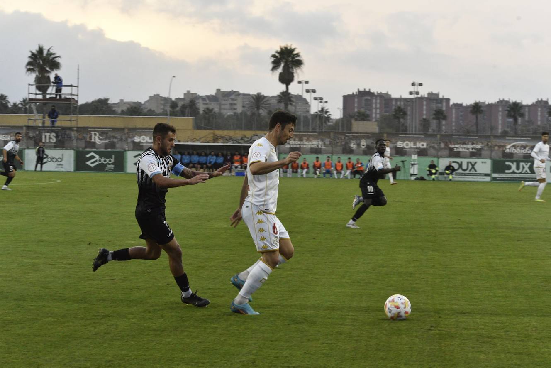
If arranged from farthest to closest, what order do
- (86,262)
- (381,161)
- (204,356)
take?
(381,161), (86,262), (204,356)

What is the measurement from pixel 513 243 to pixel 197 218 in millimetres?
7934

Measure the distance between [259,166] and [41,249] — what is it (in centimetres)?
626

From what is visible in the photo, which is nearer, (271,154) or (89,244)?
(271,154)

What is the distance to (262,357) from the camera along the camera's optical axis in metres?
5.34

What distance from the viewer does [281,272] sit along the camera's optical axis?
30.4ft

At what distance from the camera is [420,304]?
7329 mm

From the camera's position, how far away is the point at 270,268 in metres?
6.76

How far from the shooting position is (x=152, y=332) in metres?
6.04

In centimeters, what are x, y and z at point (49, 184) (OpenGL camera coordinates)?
(-1036, -1, -2926)

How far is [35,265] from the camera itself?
9580mm

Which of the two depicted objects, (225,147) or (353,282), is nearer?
(353,282)

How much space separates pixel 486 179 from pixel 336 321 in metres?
38.6

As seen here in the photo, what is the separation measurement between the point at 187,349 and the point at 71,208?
45.5 feet

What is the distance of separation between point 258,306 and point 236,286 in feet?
1.18

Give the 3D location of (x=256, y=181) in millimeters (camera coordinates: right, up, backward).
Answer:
(-204, 24, -6720)

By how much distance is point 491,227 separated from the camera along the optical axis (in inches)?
606

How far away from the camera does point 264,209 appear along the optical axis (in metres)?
6.70

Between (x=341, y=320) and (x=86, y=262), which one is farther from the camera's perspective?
(x=86, y=262)

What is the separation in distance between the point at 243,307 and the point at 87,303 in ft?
6.09

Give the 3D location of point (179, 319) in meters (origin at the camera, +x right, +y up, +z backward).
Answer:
(-1.00, -1.40, -6.57)

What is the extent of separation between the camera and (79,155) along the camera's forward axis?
4436 centimetres

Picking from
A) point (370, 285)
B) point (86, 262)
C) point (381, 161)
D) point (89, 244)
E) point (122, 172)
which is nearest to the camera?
point (370, 285)
